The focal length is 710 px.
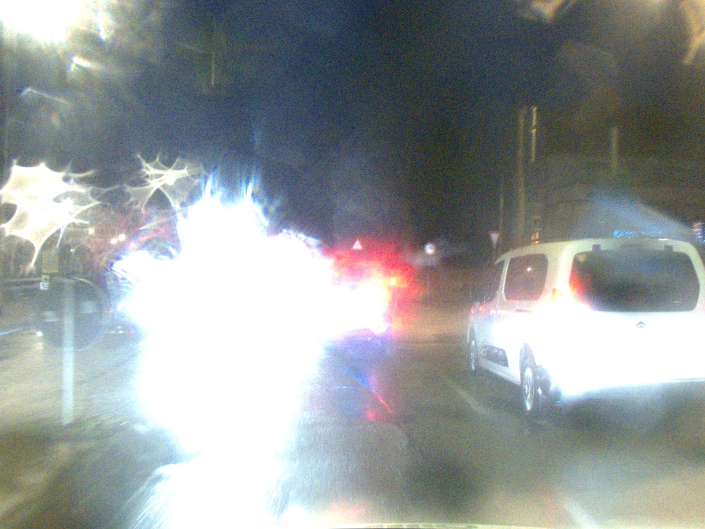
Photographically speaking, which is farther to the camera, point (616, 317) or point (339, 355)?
point (339, 355)

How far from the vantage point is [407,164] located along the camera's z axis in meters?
36.0

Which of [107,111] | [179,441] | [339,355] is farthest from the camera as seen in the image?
[107,111]

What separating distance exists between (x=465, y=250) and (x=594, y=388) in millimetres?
29966

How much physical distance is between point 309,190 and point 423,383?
106 feet

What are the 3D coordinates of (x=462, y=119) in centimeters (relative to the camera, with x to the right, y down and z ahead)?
(584, -732, 3751)

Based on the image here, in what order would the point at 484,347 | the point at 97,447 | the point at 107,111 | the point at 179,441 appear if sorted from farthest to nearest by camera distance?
the point at 107,111, the point at 484,347, the point at 179,441, the point at 97,447

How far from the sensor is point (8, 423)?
7890 mm

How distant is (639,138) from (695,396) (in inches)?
1617

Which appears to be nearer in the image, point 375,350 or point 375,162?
point 375,350

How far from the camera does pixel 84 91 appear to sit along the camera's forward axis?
45.8 feet

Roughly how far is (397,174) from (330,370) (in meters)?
27.8

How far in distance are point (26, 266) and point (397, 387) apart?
23.5 meters

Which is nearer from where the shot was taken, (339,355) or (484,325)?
(484,325)

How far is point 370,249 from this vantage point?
49.8 metres

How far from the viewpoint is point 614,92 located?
614 centimetres

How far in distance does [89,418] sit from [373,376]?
625 cm

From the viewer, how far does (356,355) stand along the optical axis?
487 inches

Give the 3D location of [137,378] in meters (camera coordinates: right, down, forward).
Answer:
(-3.37, 1.70, 11.35)

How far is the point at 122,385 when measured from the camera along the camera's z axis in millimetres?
10585

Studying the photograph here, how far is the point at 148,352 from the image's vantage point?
15.3 meters

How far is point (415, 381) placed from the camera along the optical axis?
1084 cm

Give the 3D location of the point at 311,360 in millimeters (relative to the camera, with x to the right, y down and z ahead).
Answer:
(-701, 1582, 12372)
